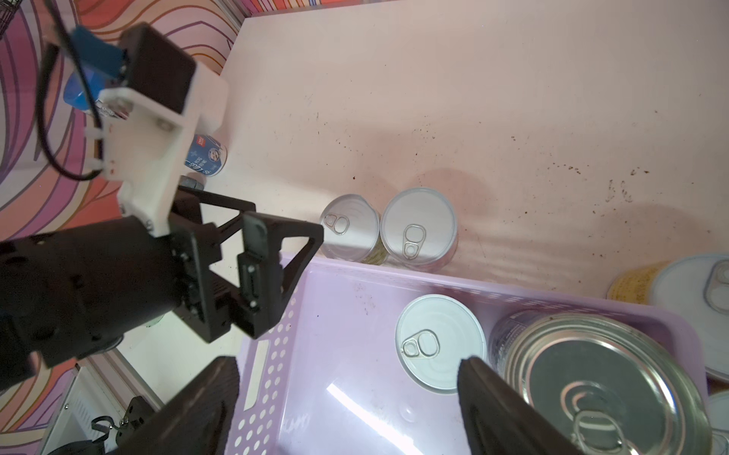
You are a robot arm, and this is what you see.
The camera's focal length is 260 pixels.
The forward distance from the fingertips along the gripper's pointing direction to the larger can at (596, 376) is 33 millimeters.
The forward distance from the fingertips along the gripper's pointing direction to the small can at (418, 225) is 169 millimeters.
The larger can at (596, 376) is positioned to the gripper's right.
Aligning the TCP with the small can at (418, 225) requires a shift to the right.
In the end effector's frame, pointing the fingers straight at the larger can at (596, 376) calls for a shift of 139 millimeters right and 49 millimeters down.
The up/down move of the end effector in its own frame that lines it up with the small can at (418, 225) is 26 millimeters down.
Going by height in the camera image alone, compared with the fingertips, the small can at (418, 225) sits higher.
